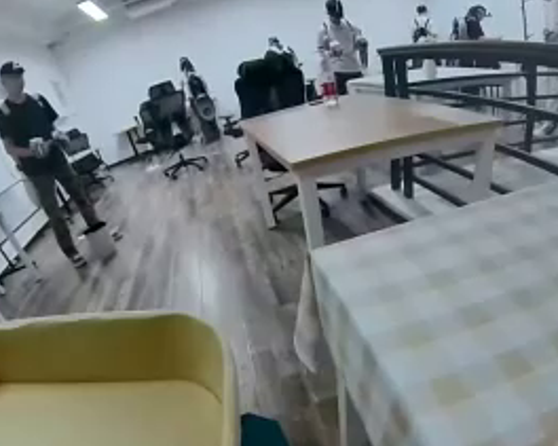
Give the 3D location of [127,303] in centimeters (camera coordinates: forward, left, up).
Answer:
(185.2, 96.7, -49.1)

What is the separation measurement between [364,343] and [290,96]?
2.49 m

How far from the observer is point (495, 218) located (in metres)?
0.50

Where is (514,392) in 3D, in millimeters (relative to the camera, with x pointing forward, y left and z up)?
(237, -222, -139)

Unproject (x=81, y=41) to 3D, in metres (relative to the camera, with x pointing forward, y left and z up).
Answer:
(5.414, 3.648, 3.778)

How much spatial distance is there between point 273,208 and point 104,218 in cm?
246.6

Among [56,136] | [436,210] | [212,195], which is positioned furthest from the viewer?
[212,195]

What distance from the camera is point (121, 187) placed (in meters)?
4.96

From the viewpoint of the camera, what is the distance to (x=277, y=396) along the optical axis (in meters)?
1.09

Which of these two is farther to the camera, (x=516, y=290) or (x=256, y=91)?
(x=256, y=91)

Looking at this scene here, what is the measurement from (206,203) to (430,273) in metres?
2.93

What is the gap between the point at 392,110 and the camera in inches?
57.06

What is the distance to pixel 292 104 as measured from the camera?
2.58m

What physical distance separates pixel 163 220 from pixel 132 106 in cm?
430.5

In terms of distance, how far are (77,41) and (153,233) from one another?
531.9 cm

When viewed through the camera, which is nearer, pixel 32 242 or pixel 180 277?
pixel 180 277

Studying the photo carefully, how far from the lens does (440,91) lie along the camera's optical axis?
1.59 m

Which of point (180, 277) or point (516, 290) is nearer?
point (516, 290)

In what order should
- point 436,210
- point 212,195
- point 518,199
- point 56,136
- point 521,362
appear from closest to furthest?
point 521,362, point 518,199, point 436,210, point 56,136, point 212,195

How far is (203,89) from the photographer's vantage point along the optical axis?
5821mm

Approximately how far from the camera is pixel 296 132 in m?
1.39

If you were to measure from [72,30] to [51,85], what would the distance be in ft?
3.90

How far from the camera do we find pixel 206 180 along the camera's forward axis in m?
3.92
